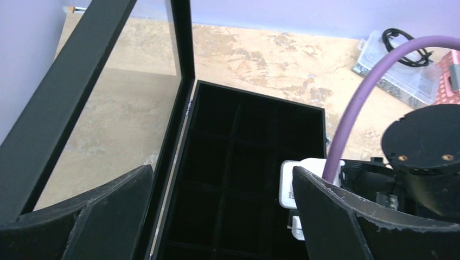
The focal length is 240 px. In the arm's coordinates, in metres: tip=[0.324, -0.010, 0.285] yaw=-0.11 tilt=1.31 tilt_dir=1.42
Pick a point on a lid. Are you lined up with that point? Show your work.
Lid: at (36, 142)
Where the gripper would land if lowered vertically: (200, 215)
Error right in the picture: about -0.080 m
Error up in the picture: about -0.008 m, after correcting for the viewing angle (in raw pixels, the point is above the landing spot)
Picture right, in the arm's axes = (cos(yaw), sin(yaw)) = (cos(-0.11), sin(-0.11)) = (0.994, -0.110)
Picture up, in the arm's axes = (-sin(yaw), cos(yaw)) = (0.110, 0.994)
Move = error right * picture right + error up * picture up = -0.080 * (0.994, -0.110) + (-0.008) * (0.110, 0.994) = (-0.080, 0.001) m
Target = tip + move = (0.324, -0.010) + (-0.080, 0.001) = (0.244, -0.009) m
Length of the move = sqrt((-0.080)^2 + 0.001^2) = 0.080 m
Lined up (within 0.02 m)? 0.080 >= 0.02, so no
